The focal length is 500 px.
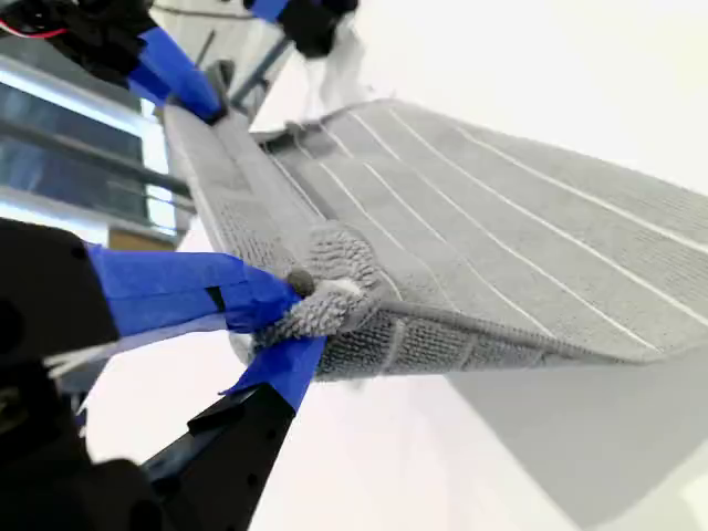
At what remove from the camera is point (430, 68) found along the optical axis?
1.360 ft

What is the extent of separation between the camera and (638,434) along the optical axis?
24.1cm

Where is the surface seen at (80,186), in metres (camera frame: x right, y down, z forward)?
(-1.337, -0.377, 2.419)

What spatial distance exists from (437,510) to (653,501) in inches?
4.89

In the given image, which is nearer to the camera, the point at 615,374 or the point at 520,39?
the point at 615,374

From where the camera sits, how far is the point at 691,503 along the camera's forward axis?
21.9 centimetres

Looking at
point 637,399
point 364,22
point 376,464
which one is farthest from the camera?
point 364,22

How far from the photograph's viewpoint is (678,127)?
25.8cm

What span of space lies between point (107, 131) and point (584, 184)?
10.466ft

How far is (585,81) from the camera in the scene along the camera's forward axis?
0.304 meters

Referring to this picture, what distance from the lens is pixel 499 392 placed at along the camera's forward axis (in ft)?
0.968

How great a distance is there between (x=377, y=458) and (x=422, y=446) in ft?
0.132

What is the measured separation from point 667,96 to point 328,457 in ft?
1.061

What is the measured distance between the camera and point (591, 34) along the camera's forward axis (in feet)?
1.018

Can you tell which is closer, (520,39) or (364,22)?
(520,39)

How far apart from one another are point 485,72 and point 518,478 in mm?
274

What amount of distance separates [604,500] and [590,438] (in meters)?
0.029

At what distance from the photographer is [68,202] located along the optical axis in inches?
95.00

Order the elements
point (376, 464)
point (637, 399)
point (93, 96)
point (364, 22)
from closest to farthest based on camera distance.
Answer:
point (637, 399)
point (376, 464)
point (364, 22)
point (93, 96)

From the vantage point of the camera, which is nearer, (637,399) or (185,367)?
(637,399)

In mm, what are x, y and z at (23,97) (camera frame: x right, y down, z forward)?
(-1786, -892, 2671)

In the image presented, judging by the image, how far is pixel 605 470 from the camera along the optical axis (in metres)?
0.249

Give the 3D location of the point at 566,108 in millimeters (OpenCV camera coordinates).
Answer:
(128, -96, 308)
